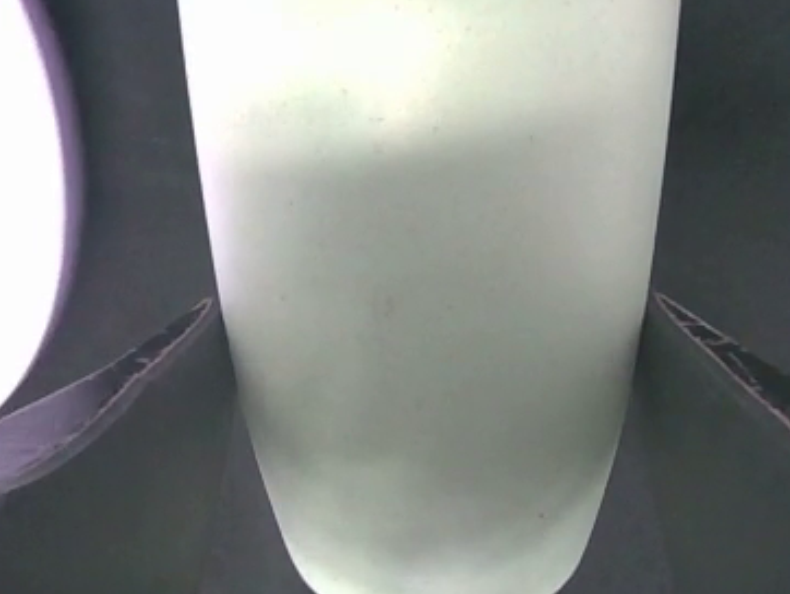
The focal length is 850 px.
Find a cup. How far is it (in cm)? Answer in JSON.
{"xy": [431, 84], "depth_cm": 9.5}
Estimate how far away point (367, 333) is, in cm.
10.8
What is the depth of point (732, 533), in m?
0.098
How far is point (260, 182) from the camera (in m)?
0.107
